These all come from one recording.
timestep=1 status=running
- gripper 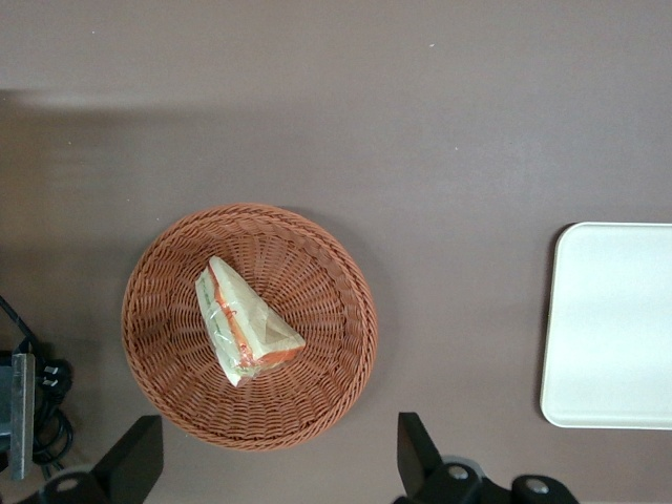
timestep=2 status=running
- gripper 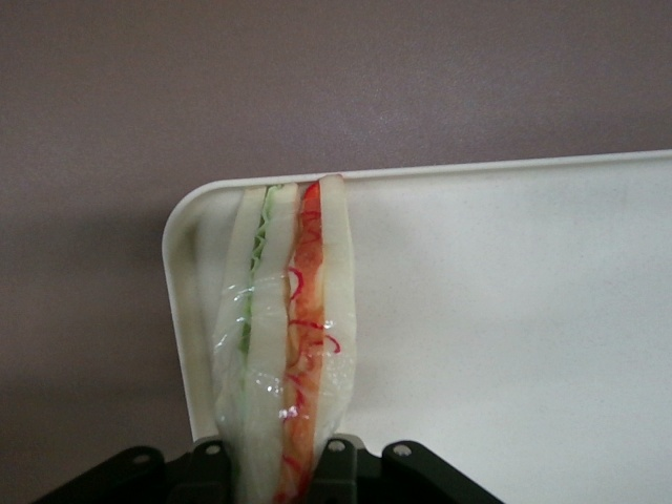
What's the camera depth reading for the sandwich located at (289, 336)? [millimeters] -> 128 mm
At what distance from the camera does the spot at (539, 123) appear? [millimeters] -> 201 mm
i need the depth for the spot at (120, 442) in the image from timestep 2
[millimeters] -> 228 mm
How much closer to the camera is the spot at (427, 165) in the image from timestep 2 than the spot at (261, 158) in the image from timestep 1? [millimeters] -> 282 mm
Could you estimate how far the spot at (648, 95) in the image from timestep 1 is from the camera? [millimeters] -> 468 mm
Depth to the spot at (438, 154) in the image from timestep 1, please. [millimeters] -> 482 mm
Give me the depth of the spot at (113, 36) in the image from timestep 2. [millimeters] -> 189 mm
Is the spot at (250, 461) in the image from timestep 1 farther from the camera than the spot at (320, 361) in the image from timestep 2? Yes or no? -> Yes
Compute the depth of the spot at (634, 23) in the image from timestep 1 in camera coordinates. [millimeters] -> 458 mm
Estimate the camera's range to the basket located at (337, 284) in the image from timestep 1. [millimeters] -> 487 mm
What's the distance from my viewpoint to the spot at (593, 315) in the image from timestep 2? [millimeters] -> 220 mm
